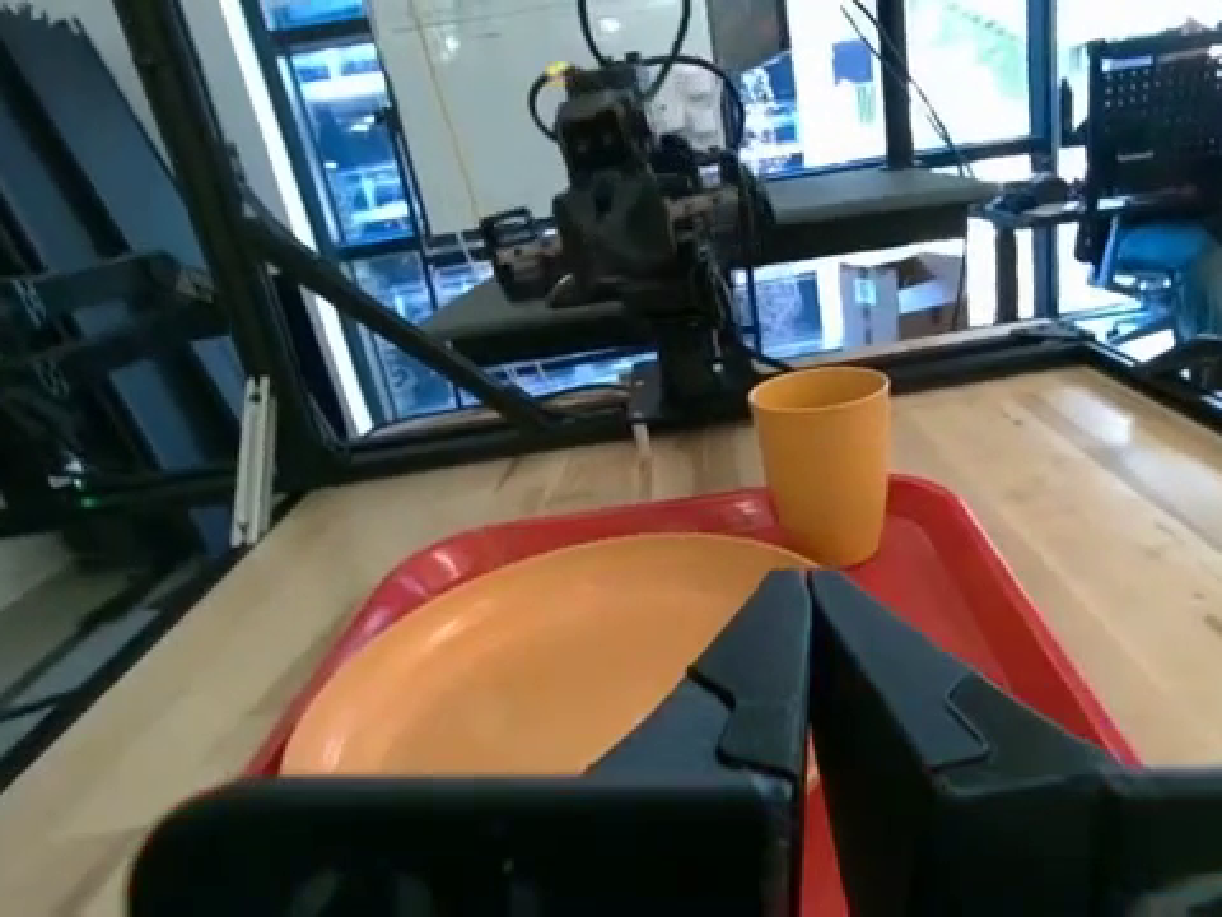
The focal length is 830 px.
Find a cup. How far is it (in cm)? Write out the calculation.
Pixel: (823, 510)
Endpoints: (765, 467), (887, 467)
Apparent span = 887 - 765 = 122 px
True span ≈ 7.1 cm
Distance from the camera = focal length × true span / apparent span = 830 × 7.1 / 122 = 48.3 cm
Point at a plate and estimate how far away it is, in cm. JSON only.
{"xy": [510, 678], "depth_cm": 41.4}
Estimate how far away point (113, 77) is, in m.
2.463
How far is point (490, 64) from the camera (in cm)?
291.8
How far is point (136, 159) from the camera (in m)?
2.469
